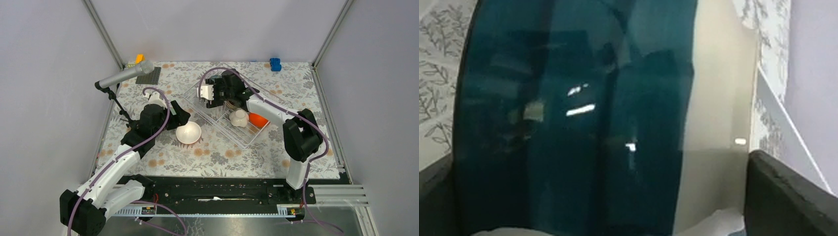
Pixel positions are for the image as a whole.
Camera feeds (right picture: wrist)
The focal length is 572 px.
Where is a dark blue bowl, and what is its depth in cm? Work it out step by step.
Location: (593, 120)
Edge pixels: (454, 121), (749, 133)
Apparent size = sqrt((749 - 454)^2 + (133 - 121)^2) = 295 px
Physical size: about 6.7 cm
Depth = focal length * physical size / apparent size = 572 * 6.7 / 295 = 13.0 cm
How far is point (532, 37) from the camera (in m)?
0.122
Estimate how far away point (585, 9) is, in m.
0.122
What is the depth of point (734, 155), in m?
0.133
